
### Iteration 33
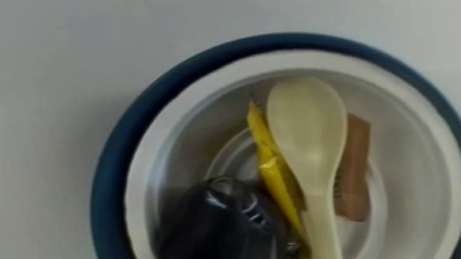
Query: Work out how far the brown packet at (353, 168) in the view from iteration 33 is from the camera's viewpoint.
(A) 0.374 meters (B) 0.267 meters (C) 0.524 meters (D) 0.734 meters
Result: B
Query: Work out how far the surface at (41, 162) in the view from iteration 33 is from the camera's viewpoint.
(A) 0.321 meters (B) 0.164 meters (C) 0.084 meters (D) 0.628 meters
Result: A

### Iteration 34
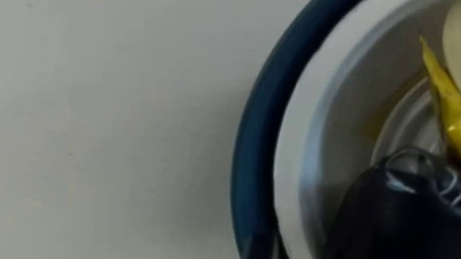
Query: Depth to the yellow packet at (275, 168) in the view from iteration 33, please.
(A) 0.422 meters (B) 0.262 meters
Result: B
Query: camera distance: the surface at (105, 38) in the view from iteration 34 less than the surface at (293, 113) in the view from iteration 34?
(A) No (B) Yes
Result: A

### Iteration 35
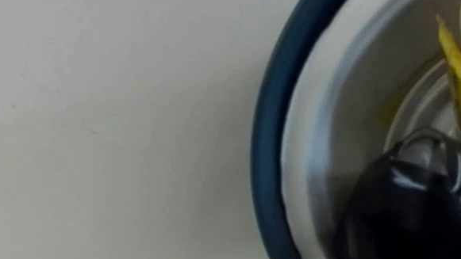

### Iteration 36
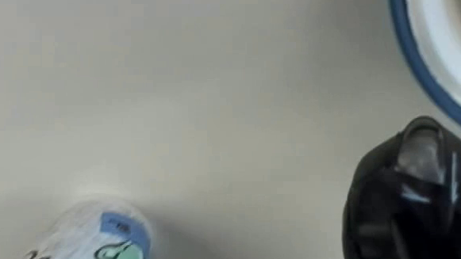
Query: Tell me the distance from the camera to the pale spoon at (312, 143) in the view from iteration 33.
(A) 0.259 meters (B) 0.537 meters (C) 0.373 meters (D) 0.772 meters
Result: A
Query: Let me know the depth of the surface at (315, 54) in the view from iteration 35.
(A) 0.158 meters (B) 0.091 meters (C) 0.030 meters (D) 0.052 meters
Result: A
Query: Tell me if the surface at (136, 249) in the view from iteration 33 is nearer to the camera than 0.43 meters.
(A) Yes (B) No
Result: A
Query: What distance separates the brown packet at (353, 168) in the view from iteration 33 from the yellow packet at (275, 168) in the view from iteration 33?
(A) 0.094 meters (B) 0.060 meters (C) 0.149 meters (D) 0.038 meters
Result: D
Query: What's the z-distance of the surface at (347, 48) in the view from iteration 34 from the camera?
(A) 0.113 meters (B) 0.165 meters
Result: B
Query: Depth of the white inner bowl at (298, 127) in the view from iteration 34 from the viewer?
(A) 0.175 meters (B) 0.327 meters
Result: A
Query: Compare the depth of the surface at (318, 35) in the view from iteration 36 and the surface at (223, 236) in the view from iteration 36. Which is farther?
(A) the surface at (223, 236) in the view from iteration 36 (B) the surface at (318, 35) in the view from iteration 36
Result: A
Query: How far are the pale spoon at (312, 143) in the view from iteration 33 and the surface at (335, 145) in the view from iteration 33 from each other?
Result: 0.010 meters
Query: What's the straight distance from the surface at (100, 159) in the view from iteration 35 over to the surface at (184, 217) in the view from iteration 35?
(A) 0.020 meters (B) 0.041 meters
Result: B
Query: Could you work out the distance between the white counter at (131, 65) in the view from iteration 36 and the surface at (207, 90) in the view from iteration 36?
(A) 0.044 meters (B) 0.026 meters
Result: A
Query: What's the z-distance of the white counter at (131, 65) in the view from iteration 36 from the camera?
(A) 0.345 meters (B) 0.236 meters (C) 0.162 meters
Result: A
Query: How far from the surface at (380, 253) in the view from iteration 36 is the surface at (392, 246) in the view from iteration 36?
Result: 0.006 meters
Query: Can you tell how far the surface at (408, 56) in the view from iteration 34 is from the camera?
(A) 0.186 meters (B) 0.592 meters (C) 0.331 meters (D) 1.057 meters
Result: A
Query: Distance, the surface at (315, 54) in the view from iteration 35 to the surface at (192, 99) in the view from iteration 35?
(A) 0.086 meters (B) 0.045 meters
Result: A
